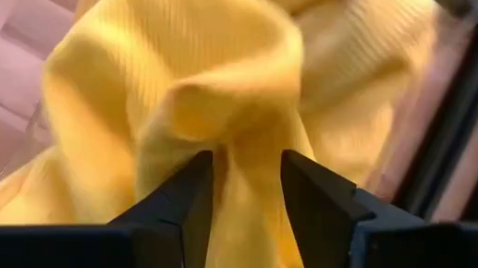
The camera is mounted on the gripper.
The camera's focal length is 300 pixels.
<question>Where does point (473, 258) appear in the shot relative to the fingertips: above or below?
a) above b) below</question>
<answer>b</answer>
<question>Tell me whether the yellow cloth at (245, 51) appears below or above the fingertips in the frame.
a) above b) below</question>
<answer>a</answer>
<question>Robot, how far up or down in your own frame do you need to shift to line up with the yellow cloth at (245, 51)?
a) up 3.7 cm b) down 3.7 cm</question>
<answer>a</answer>
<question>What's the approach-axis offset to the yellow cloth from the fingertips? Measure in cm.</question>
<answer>1.9 cm</answer>
